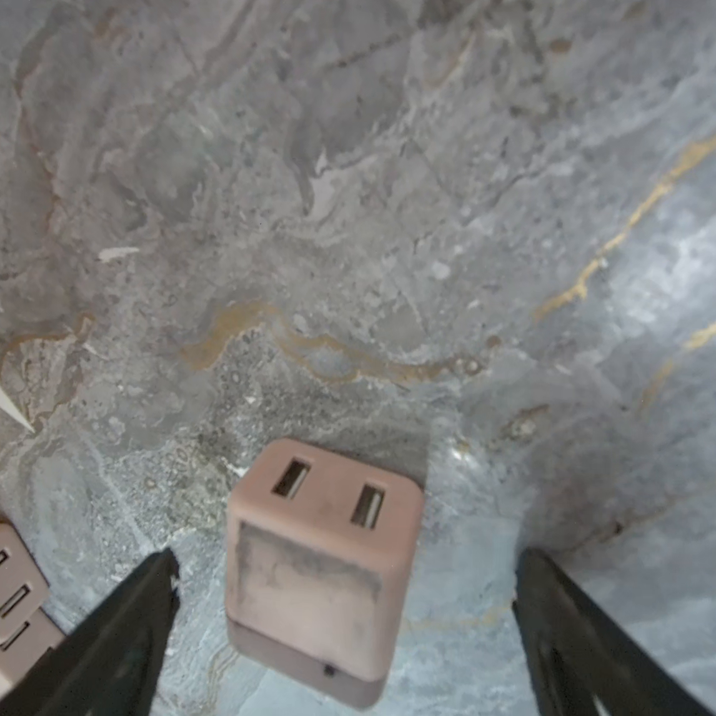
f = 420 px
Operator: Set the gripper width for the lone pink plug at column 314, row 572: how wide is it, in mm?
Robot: Probably around 40 mm.
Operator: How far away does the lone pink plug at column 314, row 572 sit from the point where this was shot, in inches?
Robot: It's roughly 3.4 in from the lens.
